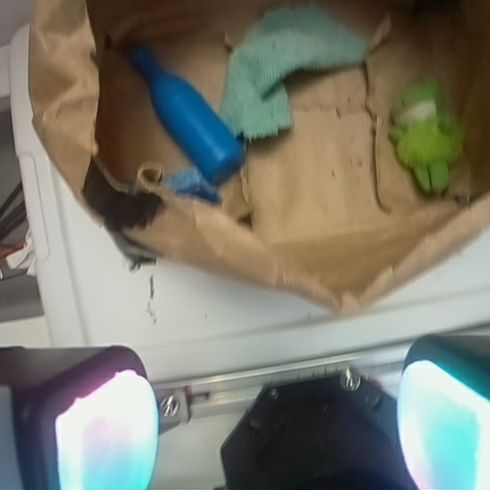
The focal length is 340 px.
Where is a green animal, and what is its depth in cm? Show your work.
Pixel: (426, 133)
Opposite edges: (404, 91), (448, 182)
Size in the image = sqrt((448 - 404)**2 + (182 - 91)**2) = 101 px
Actual size ~ 6.3 cm
Distance from the camera = focal length * actual size / size in the image = 340 * 6.3 / 101 = 21.2 cm
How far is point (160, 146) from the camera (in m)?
0.202
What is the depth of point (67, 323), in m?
0.219
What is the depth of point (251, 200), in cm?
21.0
